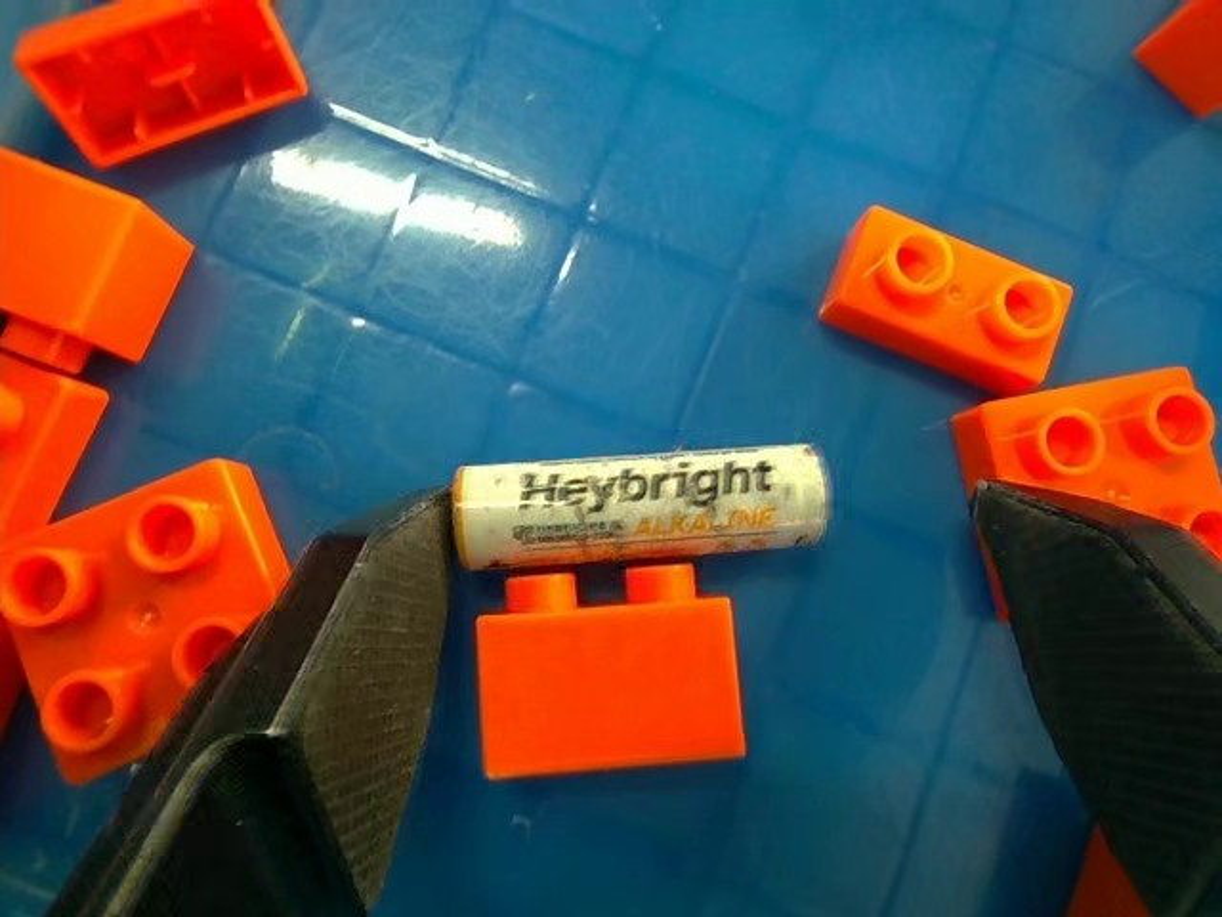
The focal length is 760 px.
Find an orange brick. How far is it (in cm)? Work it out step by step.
Location: (606, 686)
Edge pixels: (477, 680), (736, 658)
Span in the image = √((736 - 477)² + (680 - 658)²) = 260 px
Physical span ≈ 3.1 cm
Depth = focal length · physical span / span in the image = 760 · 3.1 / 260 = 9.1 cm
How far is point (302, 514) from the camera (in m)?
0.10
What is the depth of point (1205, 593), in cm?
6.4
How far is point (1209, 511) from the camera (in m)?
0.10
